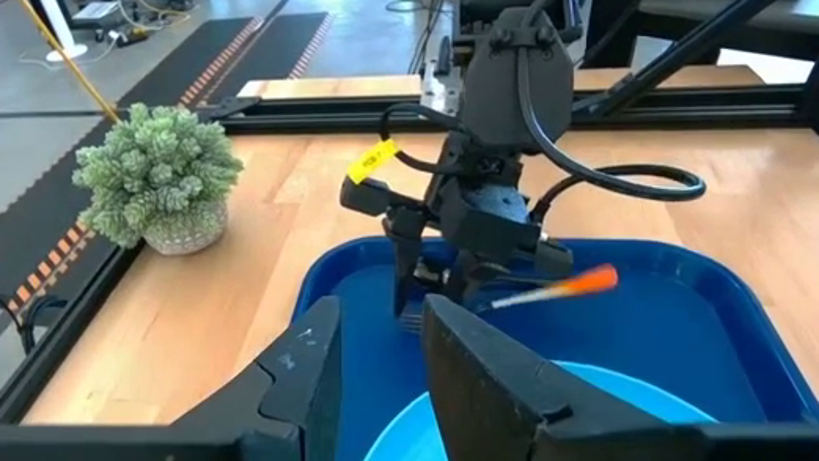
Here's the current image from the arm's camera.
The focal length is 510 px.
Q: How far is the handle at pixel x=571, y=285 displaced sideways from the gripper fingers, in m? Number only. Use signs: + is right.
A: 0.180
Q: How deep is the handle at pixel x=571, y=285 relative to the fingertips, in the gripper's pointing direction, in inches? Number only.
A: 11.1
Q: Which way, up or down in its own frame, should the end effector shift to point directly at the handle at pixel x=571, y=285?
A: down
